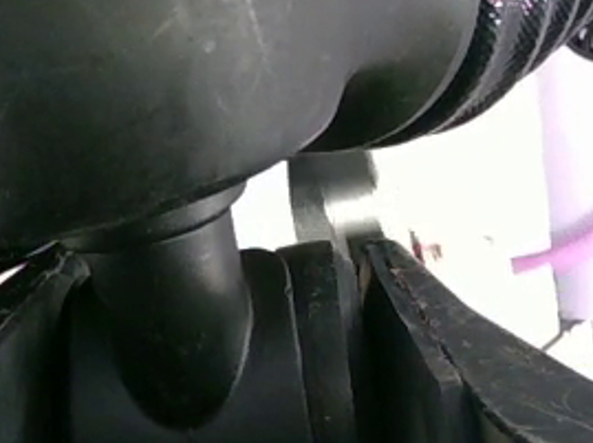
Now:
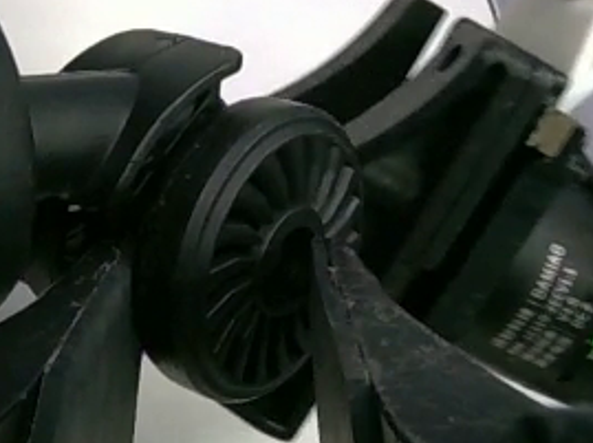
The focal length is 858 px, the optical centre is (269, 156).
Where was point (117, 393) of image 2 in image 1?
on the gripper
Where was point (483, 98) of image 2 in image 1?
moved
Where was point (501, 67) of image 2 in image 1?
moved
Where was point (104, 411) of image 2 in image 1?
on the gripper
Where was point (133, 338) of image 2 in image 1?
on the gripper
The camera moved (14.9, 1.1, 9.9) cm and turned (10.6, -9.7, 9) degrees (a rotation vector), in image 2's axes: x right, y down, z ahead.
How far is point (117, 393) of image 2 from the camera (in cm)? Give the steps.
Match in image 1: it moves with the camera, so can't triangulate
Estimated depth ≈ 12.2 cm
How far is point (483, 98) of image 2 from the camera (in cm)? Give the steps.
Match in image 1: it moved, so can't triangulate
Estimated depth ≈ 20.4 cm
